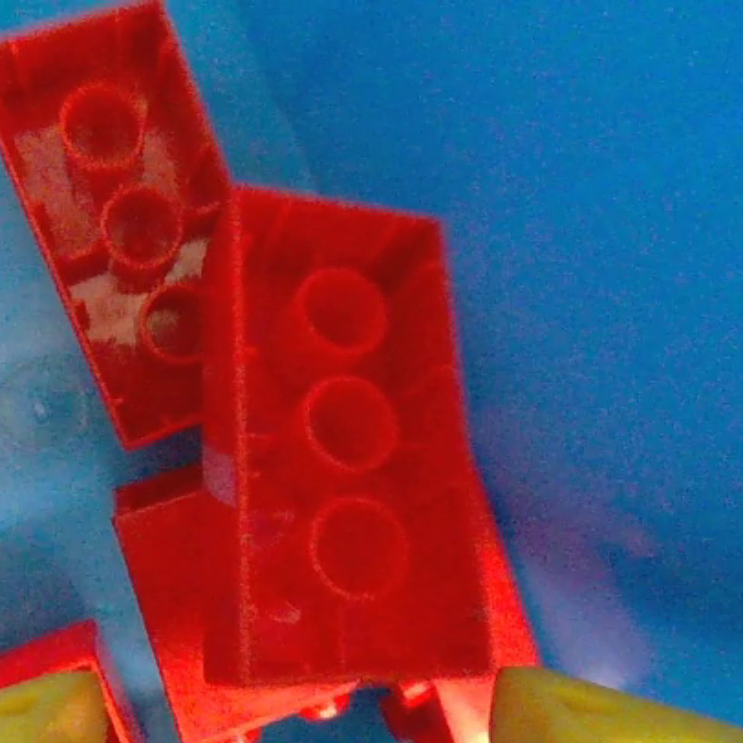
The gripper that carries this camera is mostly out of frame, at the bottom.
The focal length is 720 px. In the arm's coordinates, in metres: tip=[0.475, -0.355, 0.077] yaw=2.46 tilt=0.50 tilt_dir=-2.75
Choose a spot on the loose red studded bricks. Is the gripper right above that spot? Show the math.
Loose red studded bricks: pixel (332, 458)
Going straight down, the gripper lands at: (266, 667)
Error right in the image ≈ 0.005 m
Error up in the image ≈ 0.032 m
Image right, in the arm's axes = (cos(yaw), sin(yaw)) = (cos(2.46), sin(2.46)) = (-0.777, 0.630)
Image up, in the arm's axes = (-sin(yaw), cos(yaw)) = (-0.630, -0.777)
Move = error right × image right + error up × image up = 0.005 × (-0.777, 0.630) + 0.032 × (-0.630, -0.777) = (-0.024, -0.022) m
New position = tip + move = (0.475, -0.355) + (-0.024, -0.022) = (0.451, -0.377) m
Length of the move = √((-0.024)² + (-0.022)²) = 0.033 m
Lined up (within 0.02 m)? 0.033 ≥ 0.02, so no
